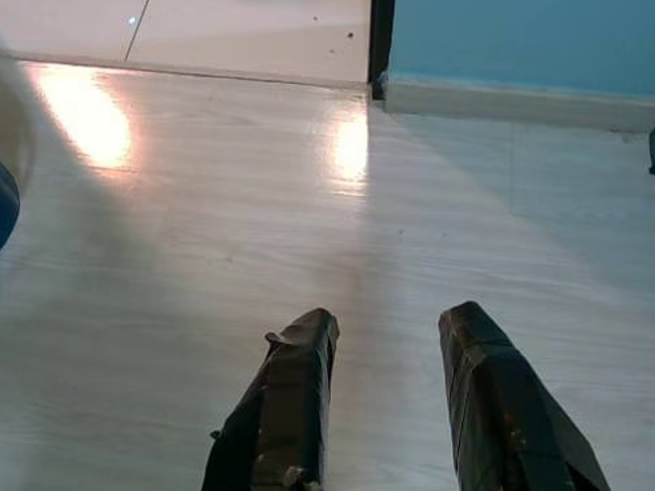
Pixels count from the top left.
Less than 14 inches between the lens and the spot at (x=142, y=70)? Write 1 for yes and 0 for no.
0

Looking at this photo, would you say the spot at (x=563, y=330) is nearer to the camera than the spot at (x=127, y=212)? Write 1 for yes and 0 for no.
1

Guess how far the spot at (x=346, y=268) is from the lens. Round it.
Approximately 29 inches.

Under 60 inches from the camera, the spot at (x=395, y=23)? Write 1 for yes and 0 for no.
1

